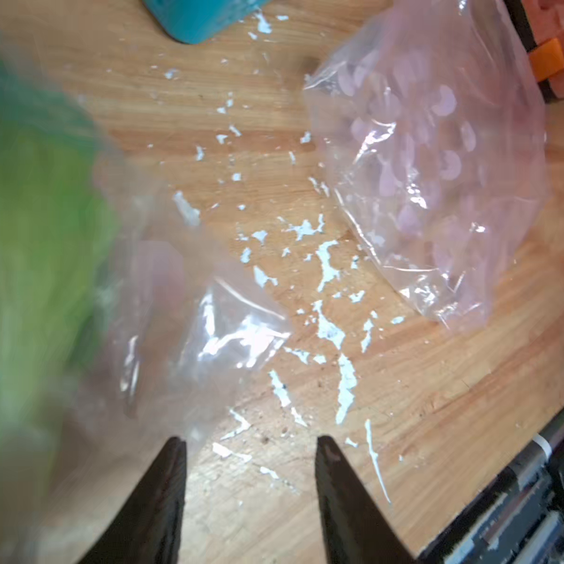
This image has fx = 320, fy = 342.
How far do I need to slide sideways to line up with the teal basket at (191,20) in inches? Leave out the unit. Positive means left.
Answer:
+1.2
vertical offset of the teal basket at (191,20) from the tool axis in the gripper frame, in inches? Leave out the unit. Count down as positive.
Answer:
-4.9
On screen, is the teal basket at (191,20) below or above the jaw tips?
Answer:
above
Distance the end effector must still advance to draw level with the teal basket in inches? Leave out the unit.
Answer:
5.5
